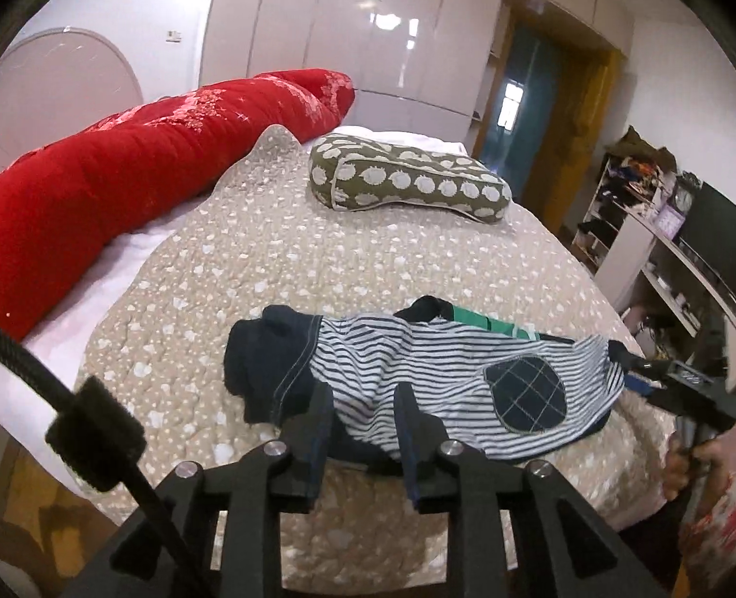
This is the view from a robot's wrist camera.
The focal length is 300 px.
Question: Guess how far the bed located at (317, 249) is from the lens.
Answer: 383 millimetres

Question: I'd like to know how much farther the spot at pixel (337, 465) is than the spot at pixel (458, 488) from where the camera is.
Answer: 123 millimetres

Question: Farther one, the spot at pixel (440, 500) or the spot at pixel (335, 443)?
Answer: The spot at pixel (335, 443)

